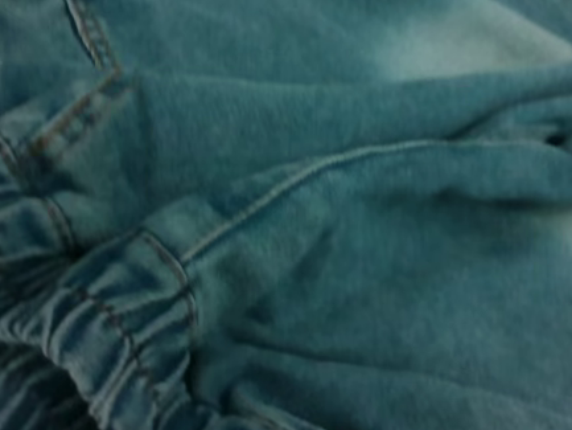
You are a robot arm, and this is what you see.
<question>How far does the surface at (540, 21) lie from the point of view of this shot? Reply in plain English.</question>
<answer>Maybe 0.493 m.</answer>
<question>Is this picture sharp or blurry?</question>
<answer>Blurry</answer>
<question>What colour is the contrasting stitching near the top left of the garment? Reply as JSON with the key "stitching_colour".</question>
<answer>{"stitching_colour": "brown"}</answer>
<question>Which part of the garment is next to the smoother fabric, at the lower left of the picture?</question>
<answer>The gathered, puckered band</answer>
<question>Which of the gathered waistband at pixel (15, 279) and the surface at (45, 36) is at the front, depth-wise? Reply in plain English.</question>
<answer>The gathered waistband at pixel (15, 279) sits closer.</answer>
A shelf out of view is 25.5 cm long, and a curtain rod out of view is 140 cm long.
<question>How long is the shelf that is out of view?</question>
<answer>The shelf is 25.5 cm long.</answer>
